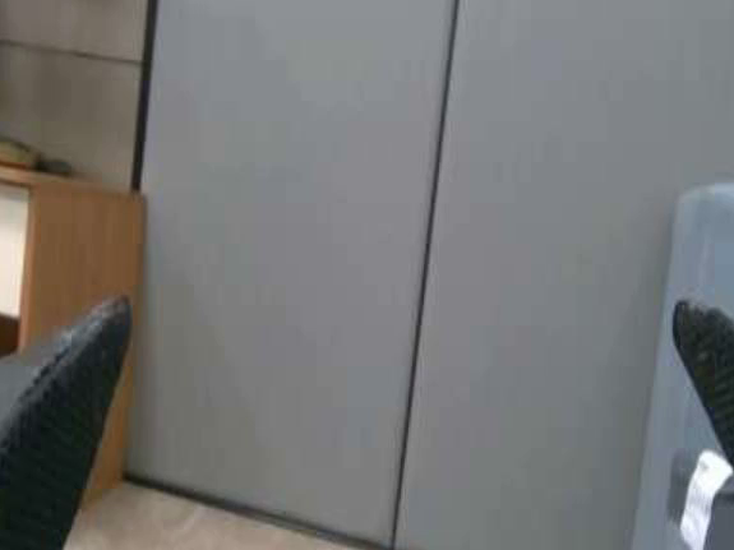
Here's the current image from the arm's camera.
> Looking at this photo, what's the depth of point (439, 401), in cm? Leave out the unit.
113.1
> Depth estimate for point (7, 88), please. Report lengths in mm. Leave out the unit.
1239
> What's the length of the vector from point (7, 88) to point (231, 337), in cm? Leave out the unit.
59.3
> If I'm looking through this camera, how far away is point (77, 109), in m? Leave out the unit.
1.217
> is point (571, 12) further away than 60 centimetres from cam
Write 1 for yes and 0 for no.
1
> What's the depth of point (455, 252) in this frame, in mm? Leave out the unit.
1106
